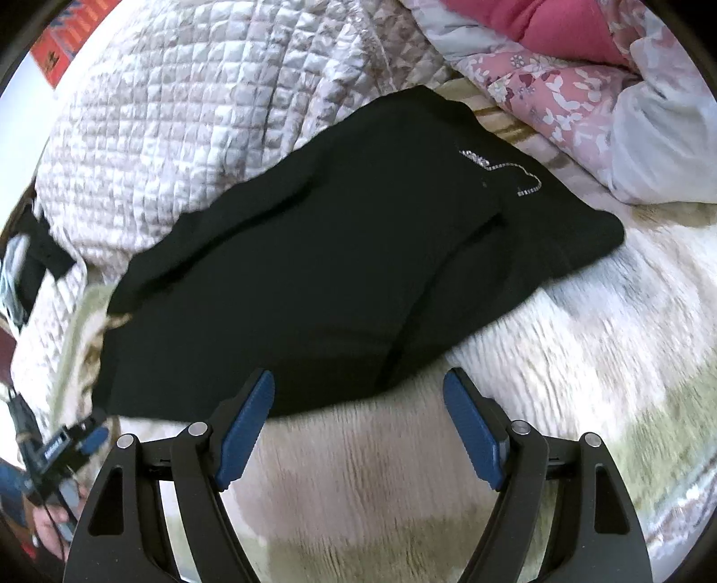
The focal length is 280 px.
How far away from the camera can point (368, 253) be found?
137 millimetres

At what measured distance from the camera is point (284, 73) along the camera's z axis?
251 millimetres

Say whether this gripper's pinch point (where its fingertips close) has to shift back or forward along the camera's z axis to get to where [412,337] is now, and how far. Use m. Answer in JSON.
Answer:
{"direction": "back", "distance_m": 0.026}

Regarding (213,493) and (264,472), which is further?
(264,472)

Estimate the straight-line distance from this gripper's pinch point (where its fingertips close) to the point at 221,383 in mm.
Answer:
82

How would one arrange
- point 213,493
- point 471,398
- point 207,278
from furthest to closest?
1. point 207,278
2. point 471,398
3. point 213,493

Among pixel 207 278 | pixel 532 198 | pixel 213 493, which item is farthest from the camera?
pixel 207 278

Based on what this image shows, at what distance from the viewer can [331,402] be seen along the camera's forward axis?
11.2 centimetres

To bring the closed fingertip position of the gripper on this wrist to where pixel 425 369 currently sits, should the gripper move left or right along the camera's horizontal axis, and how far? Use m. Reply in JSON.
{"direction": "right", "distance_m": 0.026}

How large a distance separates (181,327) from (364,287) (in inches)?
6.30

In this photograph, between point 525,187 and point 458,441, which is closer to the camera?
point 458,441

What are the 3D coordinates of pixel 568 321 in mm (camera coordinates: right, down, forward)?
(81, 9, 82)

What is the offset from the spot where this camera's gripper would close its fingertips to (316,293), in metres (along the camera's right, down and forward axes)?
(-0.022, -0.039, 0.010)

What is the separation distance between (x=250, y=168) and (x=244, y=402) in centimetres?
35.8

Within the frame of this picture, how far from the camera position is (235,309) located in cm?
16.7

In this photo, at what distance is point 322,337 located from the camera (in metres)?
0.122

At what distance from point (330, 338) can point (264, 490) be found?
86 millimetres

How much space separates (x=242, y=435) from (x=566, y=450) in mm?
100

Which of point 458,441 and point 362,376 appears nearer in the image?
point 458,441

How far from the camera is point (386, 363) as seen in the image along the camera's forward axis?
0.339ft

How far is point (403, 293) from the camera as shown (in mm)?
112

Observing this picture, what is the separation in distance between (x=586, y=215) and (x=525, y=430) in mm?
97

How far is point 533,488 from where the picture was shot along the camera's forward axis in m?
0.042

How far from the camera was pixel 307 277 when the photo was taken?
0.150 meters

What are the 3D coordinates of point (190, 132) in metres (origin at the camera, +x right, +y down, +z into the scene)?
(-0.237, -0.238, 0.284)

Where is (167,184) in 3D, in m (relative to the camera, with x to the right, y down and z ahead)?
(-0.295, -0.177, 0.325)

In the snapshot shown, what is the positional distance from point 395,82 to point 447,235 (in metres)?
0.314
